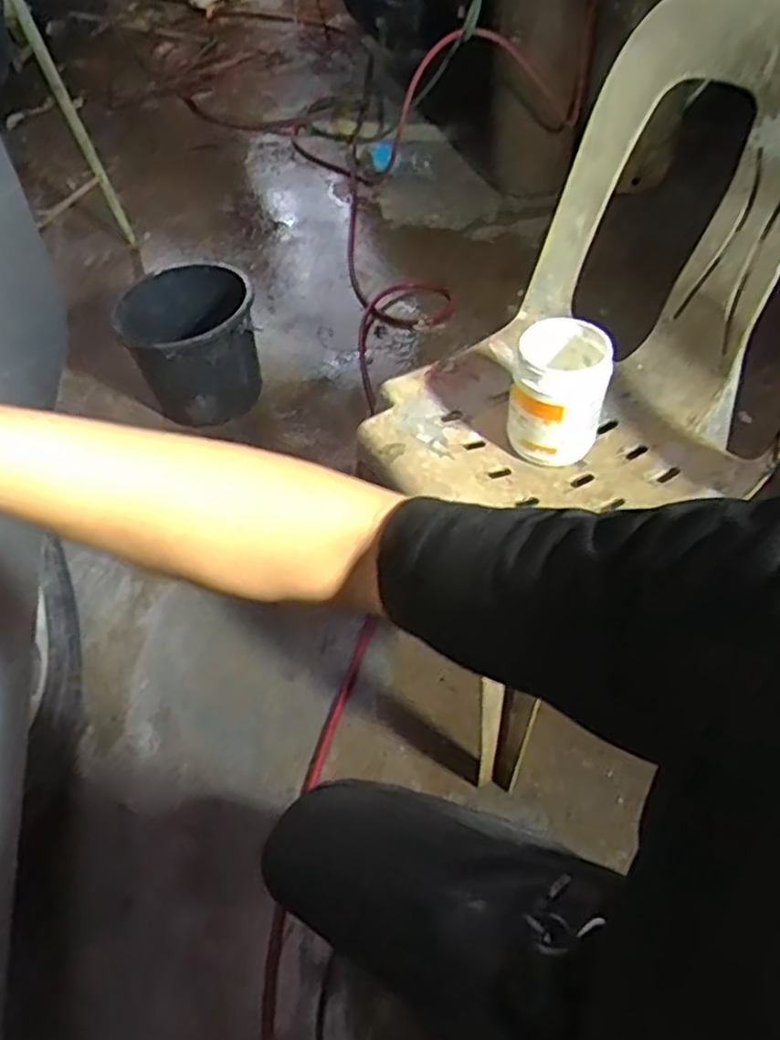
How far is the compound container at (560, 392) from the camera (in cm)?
79.2
